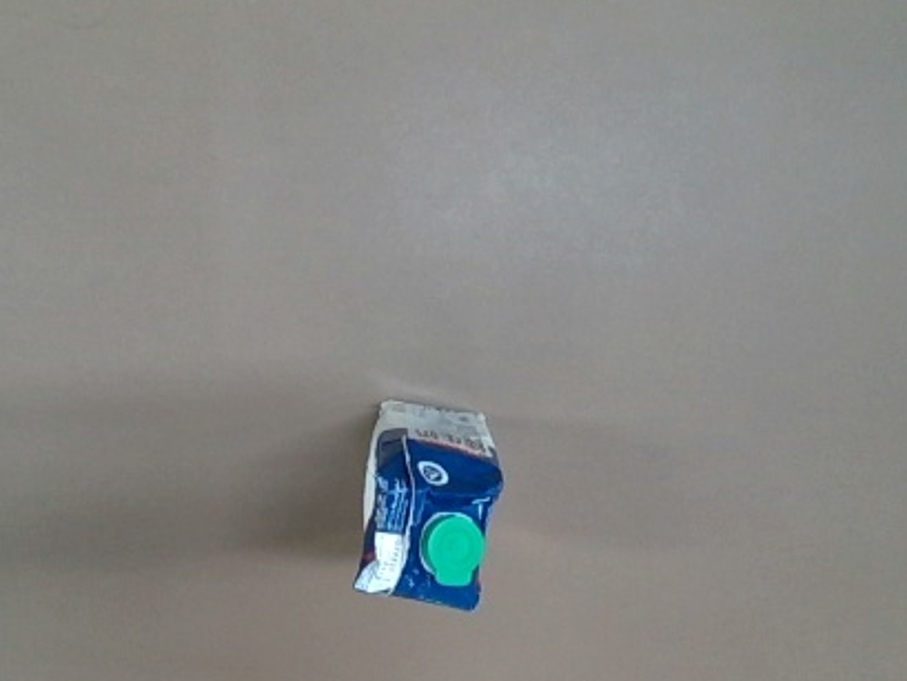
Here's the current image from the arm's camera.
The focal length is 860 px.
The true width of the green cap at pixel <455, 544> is 3 cm.
